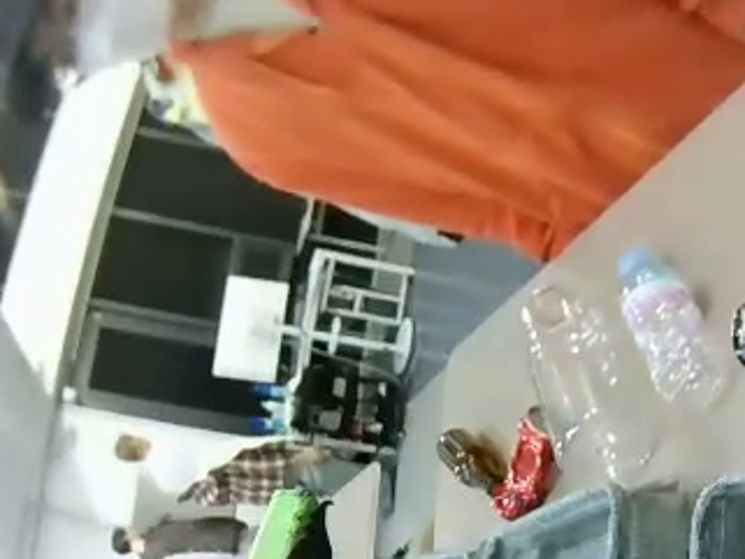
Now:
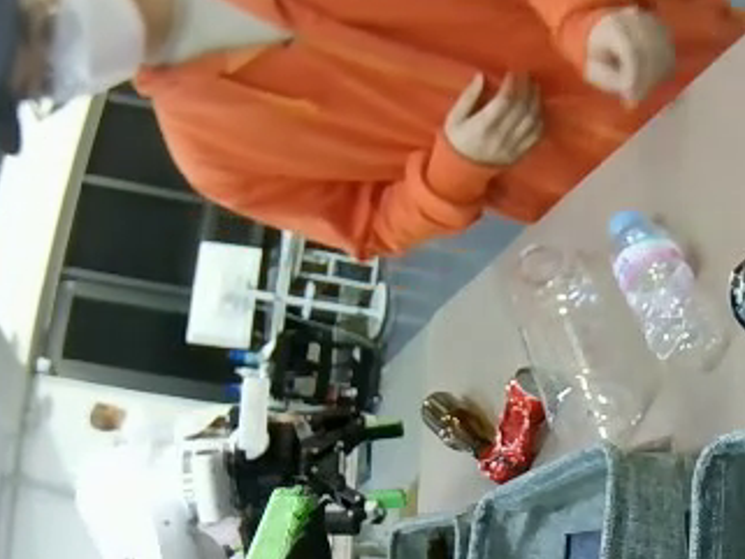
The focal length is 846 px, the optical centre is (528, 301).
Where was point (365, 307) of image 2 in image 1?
[391, 342]
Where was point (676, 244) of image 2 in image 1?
[684, 285]
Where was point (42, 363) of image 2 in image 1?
[68, 392]
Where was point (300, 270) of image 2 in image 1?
[327, 305]
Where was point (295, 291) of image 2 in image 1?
[322, 326]
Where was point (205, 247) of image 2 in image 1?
[233, 281]
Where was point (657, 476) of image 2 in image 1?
[660, 516]
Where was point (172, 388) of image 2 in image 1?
[198, 420]
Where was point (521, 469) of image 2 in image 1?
[532, 506]
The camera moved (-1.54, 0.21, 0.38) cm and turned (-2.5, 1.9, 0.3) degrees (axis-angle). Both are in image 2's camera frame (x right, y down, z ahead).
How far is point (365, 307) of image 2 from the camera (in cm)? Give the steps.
Match in image 1: (391, 342)
Lens distortion: small
With the camera's turn undone = (391, 342) rotated by (2.5, -1.9, -0.3) degrees = (362, 306)
Shift in x = 362 − 365 = -3 px, too small to triangulate
Estimated depth ≈ 517.8 cm
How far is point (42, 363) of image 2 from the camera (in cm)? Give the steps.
Match in image 1: (68, 392)
Lens distortion: too large to triangulate
Estimated depth ≈ 499.5 cm
